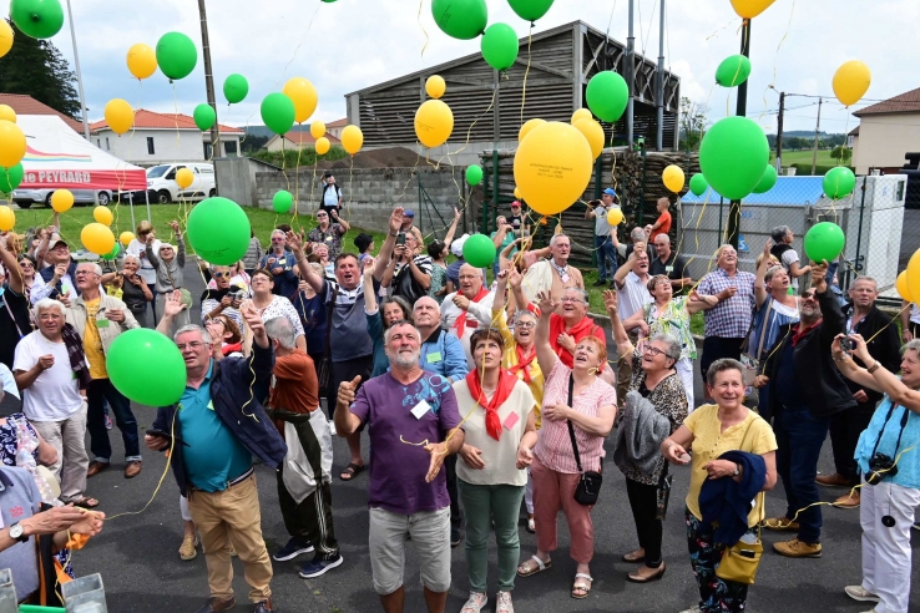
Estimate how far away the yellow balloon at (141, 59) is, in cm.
641.0
